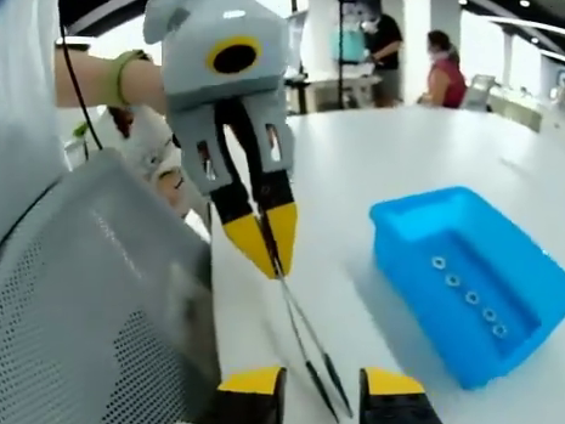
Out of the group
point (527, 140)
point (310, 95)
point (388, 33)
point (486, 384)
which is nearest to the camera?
point (486, 384)

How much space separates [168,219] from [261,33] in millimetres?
202

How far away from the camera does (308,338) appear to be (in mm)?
174

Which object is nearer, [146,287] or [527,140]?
[146,287]

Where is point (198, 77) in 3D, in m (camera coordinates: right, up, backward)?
(-0.050, 0.078, -0.129)

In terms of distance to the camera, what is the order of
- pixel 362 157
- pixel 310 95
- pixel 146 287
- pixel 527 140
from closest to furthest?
pixel 146 287 < pixel 362 157 < pixel 527 140 < pixel 310 95

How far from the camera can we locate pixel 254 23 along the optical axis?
113mm

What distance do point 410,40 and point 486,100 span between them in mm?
2414

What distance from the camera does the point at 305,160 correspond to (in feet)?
1.465

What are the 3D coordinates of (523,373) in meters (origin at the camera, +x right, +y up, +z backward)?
(0.176, -0.117, -0.098)

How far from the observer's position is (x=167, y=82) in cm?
12.7

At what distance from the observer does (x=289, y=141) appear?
17.8 centimetres

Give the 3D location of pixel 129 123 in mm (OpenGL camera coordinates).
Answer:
(-605, 356, -839)

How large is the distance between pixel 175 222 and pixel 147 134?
87.2 cm

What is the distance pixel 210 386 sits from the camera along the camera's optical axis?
0.174 m

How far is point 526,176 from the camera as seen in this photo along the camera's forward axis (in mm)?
335

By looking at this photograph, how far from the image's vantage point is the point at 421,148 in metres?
0.454

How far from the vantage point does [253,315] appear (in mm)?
200

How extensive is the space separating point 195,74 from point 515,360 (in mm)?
238

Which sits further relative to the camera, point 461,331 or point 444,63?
point 444,63

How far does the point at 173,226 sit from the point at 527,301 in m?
0.354

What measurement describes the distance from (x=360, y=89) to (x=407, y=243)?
2294 mm

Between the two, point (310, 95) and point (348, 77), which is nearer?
point (348, 77)
